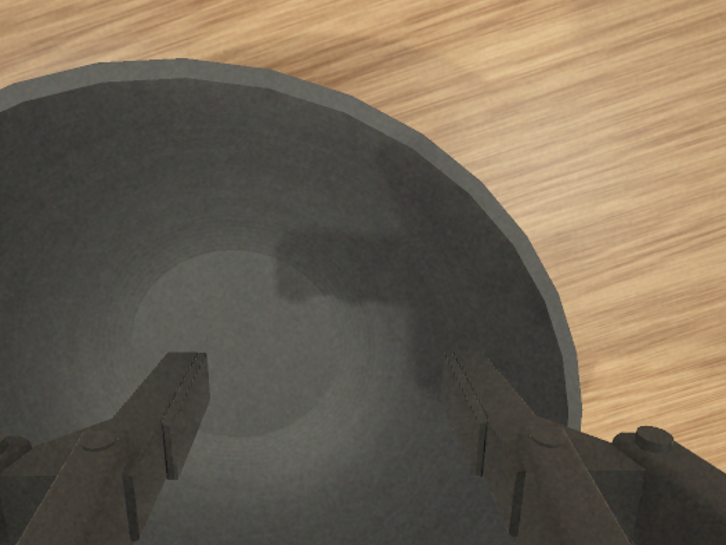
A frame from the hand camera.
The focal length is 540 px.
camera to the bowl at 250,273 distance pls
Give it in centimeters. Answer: Depth: 16.0 centimeters.
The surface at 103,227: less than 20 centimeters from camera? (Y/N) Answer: Y
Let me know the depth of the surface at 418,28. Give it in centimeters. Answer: Maybe 14.9 centimeters.
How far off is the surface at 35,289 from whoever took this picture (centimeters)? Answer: About 14.0 centimeters.
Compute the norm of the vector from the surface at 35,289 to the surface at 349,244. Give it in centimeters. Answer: Straight line: 8.5 centimeters.
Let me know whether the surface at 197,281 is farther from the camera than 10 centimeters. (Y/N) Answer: Y
